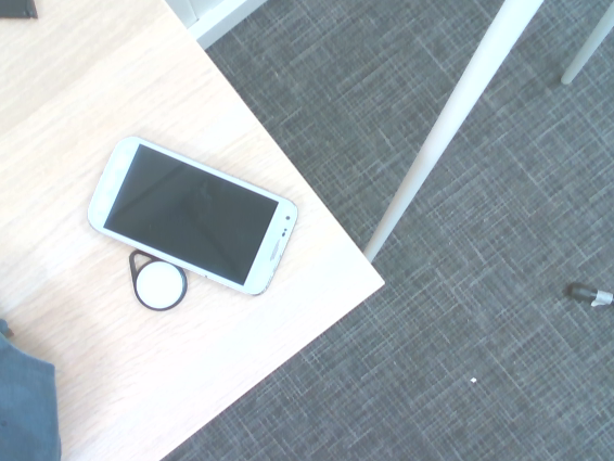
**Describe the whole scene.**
A white smartphone with a dark screen lies near the corner of a light wooden table, next to a round white tag with a black edge and loop. Something blue-grey that looks like fabric sits at the left edge. Beyond the table there is a dark grey textured floor with pale metal legs.

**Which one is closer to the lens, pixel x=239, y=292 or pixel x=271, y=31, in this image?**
pixel x=239, y=292

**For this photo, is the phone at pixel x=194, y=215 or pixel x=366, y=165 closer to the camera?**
phone at pixel x=194, y=215

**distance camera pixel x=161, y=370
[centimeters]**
44.0

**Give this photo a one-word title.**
Desktop

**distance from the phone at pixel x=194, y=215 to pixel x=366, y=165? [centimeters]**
74.1

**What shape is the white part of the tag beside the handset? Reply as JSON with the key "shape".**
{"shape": "circle"}

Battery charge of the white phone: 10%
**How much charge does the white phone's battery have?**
10%

